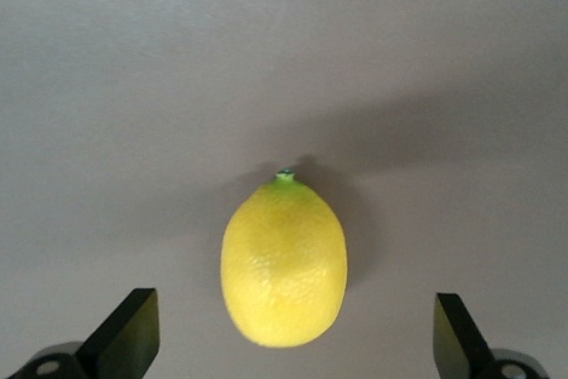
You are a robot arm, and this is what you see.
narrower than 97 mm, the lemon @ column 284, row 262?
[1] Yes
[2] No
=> 1
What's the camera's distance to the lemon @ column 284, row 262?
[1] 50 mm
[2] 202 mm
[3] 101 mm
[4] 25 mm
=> 2
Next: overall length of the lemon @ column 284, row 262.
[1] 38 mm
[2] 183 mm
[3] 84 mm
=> 3
